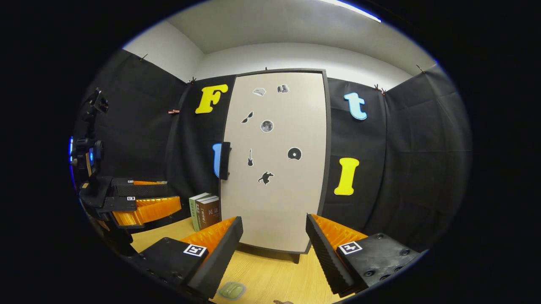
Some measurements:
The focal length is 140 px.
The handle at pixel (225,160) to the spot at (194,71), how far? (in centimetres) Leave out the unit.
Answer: 144.0
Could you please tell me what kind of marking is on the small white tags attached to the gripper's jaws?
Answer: A black-and-white square code pattern
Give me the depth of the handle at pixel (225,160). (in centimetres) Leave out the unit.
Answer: 41.2
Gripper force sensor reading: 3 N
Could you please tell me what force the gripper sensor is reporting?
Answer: 3 N
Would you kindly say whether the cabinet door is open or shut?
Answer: The cabinet door is shut.
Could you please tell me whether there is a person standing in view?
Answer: No, there isn't.
